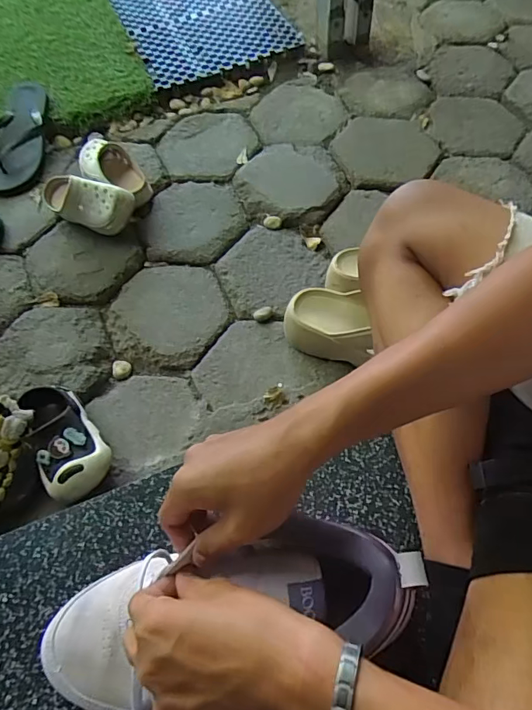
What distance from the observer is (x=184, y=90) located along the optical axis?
1032 mm

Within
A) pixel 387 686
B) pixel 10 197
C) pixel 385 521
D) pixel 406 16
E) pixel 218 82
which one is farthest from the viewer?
pixel 406 16

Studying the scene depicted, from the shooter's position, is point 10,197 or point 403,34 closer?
point 10,197

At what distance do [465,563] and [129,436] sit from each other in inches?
17.81

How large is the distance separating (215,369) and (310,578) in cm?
39.5

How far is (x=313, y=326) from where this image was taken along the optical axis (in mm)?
655

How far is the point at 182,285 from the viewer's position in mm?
785

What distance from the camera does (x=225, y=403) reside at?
0.666 meters

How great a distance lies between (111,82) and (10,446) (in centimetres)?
82.5

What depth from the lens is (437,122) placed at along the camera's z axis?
0.936 meters

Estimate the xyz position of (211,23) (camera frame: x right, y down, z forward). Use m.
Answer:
(-0.131, -0.796, 1.122)

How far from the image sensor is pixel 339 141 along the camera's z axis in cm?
92.2

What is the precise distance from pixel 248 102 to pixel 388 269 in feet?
2.452

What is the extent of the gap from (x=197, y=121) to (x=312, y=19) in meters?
0.471

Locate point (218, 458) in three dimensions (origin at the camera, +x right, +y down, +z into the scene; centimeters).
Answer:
(-3.3, 7.2, 32.7)

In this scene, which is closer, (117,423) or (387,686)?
(387,686)

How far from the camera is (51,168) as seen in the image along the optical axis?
92.9cm

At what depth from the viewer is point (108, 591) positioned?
1.242ft

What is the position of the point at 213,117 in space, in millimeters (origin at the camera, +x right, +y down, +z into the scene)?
(-110, -500, 983)

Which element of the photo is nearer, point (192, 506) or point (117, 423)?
point (192, 506)

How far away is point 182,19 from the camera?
1.130 meters

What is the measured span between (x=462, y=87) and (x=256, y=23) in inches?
19.86

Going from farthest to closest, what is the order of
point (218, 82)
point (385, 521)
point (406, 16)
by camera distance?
point (406, 16), point (218, 82), point (385, 521)
